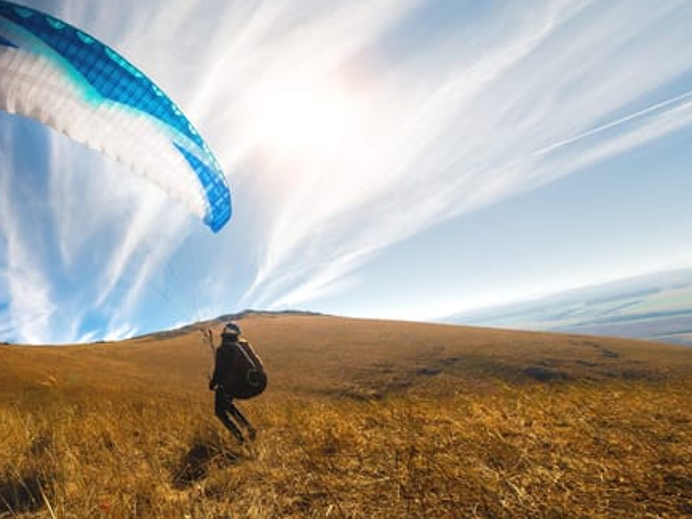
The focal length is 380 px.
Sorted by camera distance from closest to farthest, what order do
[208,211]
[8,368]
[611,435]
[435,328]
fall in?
[611,435]
[208,211]
[8,368]
[435,328]

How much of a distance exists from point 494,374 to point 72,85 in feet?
107

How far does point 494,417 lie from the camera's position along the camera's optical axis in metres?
4.45

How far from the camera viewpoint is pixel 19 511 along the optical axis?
8.29 ft

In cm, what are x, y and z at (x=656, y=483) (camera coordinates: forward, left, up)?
(269, -185, -138)

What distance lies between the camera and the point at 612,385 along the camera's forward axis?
6.45 metres

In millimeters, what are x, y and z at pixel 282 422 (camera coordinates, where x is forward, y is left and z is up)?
(5375, 981, -2375)

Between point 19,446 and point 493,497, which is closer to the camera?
point 493,497

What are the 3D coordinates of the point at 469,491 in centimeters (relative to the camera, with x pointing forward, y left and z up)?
(263, -76, -152)

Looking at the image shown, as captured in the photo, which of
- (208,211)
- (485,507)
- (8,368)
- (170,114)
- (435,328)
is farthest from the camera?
(435,328)

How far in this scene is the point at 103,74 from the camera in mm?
6897

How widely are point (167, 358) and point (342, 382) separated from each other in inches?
735

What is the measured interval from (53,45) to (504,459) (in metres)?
9.59

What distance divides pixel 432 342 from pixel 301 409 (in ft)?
124

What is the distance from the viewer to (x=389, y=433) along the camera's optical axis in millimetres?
4115

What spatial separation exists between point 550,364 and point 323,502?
1452 inches

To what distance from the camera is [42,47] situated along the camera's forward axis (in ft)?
21.5

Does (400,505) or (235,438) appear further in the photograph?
(235,438)

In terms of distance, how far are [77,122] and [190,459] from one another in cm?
757

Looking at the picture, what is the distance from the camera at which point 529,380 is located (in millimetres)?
30848

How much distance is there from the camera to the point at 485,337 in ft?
148

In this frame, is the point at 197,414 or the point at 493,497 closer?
the point at 493,497

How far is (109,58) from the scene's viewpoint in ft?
21.9
